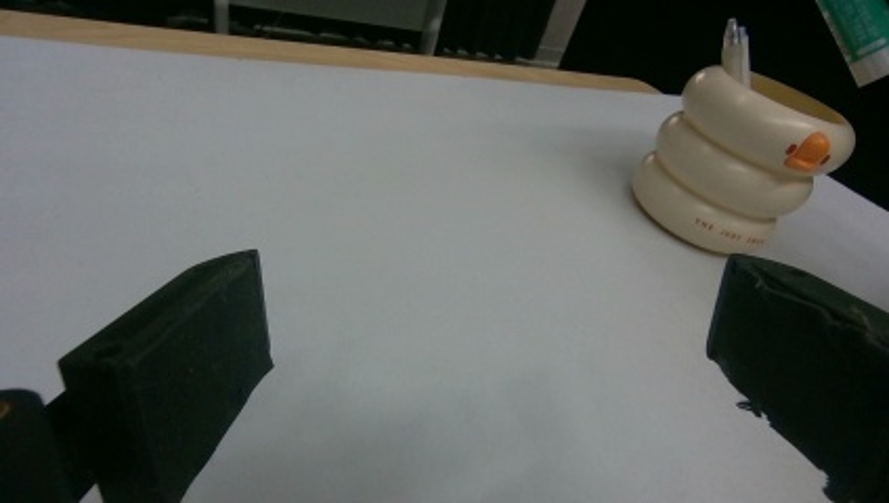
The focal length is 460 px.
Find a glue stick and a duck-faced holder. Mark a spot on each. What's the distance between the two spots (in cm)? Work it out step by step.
Glue stick: pixel (862, 36), depth: about 24.9 cm
Duck-faced holder: pixel (739, 158), depth: about 27.2 cm
Difference in the image plane: about 8.1 cm
Depth difference = 27.2 - 24.9 = 2.3 cm
Distance = sqrt(difference in the image plane^2 + depth difference^2) = sqrt(8.1^2 + 2.3^2) = 8.4 cm
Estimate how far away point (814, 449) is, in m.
0.07
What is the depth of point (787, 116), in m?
0.25
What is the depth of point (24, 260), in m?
0.16
